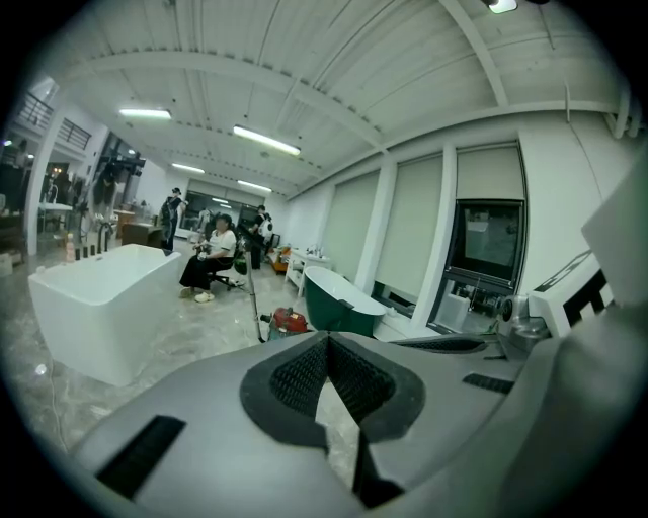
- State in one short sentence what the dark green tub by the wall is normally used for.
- It is normally used for bathing.
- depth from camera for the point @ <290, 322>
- 3.7 ft
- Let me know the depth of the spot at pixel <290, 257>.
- 11.6 ft
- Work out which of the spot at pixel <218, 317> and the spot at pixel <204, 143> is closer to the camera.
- the spot at pixel <218, 317>
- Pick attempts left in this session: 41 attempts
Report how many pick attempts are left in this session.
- 41 attempts
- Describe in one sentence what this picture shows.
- A fisheye view of a bright, white-walled room with bathtubs, a seated person, other people in the background, and grey robot hardware in the foreground.
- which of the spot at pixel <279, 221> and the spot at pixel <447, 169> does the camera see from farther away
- the spot at pixel <279, 221>
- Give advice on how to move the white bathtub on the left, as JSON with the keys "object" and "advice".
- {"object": "white bathtub", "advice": "Clear any items off the rim first, then have several people lift it from the base rather than dragging it."}
